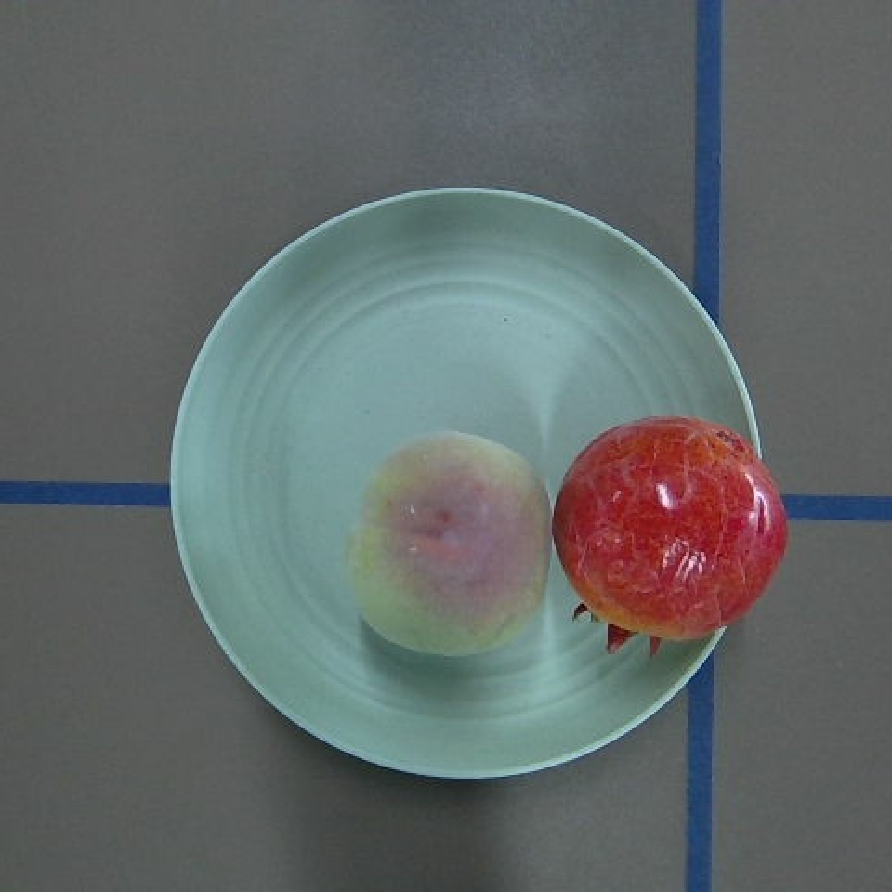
gripper aperture needed for the peach @ (448, 547)? To grasp the peach @ (448, 547), the gripper must open about 2.7 inches.
Let me know the depth of the peach @ (448, 547). The peach @ (448, 547) sits 11.4 inches from the camera.
